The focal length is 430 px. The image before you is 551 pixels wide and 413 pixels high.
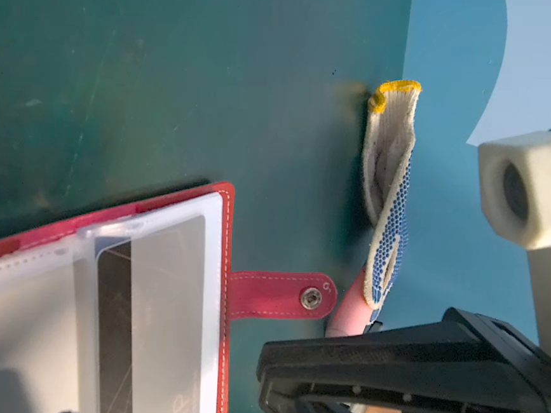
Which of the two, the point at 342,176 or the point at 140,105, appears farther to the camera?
the point at 342,176

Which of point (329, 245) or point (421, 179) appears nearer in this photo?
point (329, 245)

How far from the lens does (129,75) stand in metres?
0.12

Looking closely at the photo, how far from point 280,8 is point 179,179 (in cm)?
10.3

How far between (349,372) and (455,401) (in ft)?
0.11

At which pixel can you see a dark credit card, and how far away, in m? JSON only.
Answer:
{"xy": [158, 343], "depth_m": 0.140}

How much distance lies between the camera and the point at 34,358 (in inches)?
3.75

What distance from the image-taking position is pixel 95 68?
0.10 meters

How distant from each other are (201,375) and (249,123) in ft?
0.33

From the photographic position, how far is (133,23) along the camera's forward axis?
114mm

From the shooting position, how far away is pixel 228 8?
0.16 m

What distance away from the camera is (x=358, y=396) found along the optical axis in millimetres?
173

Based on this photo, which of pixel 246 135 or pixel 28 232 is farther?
pixel 246 135

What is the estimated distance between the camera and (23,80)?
85 mm

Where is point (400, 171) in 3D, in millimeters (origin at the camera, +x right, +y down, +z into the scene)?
(95, -28, 372)

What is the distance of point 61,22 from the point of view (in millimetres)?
91

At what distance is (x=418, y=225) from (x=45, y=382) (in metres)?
0.56

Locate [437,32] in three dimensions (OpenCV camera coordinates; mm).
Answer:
(188, -199, 554)
